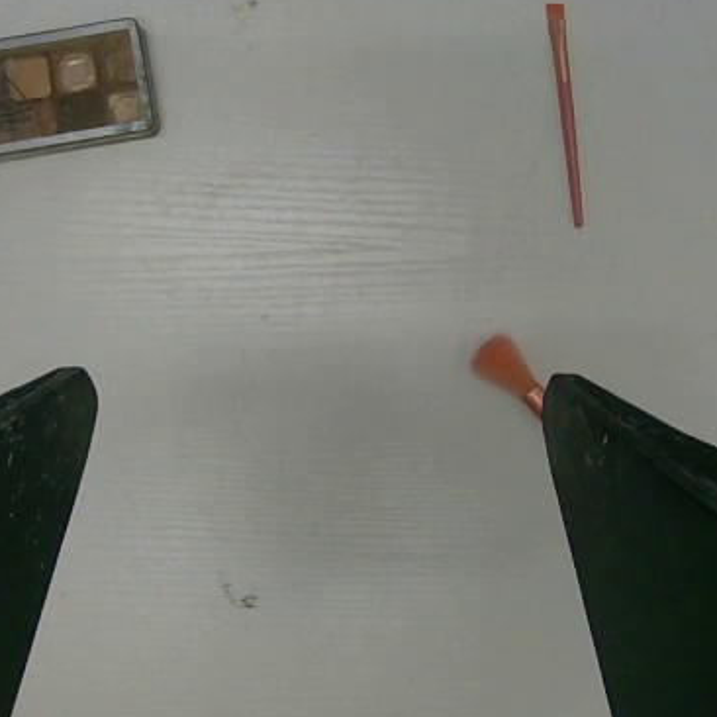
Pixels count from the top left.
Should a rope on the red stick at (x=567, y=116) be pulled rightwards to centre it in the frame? No.
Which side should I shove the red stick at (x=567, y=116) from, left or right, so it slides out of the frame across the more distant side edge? Right.
